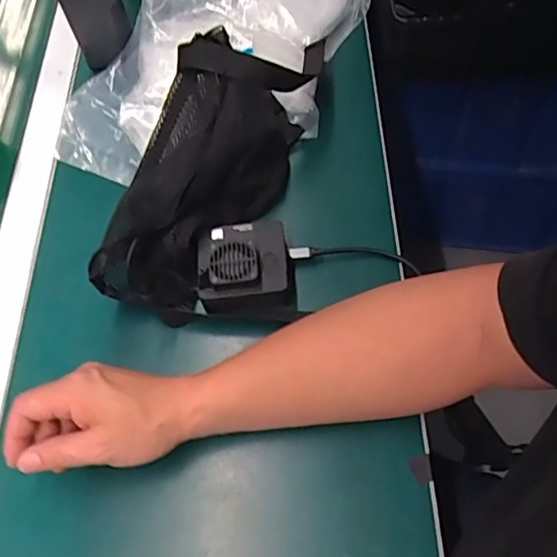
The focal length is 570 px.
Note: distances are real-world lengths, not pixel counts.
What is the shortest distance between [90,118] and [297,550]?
455 millimetres

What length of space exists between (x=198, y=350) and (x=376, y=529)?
203 mm

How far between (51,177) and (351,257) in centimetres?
31.5

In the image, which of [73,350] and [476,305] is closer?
[476,305]

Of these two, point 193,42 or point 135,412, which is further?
point 193,42

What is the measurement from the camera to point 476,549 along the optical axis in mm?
387

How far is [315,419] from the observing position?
16.74 inches

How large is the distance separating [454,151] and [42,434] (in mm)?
842

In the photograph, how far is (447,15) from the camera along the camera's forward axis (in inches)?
27.73

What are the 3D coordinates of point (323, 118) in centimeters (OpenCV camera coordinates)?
(4.6, -16.4, 58.2)

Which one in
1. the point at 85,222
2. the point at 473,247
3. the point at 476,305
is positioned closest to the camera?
the point at 476,305

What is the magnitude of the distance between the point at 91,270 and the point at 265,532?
243mm

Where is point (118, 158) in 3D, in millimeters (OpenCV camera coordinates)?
(-162, -122, 578)

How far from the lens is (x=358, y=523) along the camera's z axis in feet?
1.37

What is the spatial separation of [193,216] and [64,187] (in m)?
0.17

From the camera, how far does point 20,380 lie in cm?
48.4

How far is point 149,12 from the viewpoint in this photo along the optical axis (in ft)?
2.02

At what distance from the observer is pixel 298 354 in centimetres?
40.3

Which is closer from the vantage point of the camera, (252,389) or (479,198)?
(252,389)

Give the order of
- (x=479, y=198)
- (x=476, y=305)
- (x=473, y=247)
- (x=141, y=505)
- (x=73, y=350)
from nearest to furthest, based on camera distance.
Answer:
(x=476, y=305), (x=141, y=505), (x=73, y=350), (x=479, y=198), (x=473, y=247)

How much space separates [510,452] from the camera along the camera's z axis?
58.1 centimetres

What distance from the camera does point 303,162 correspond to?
1.909ft

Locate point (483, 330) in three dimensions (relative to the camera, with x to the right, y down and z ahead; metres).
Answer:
(0.138, 0.035, 0.383)
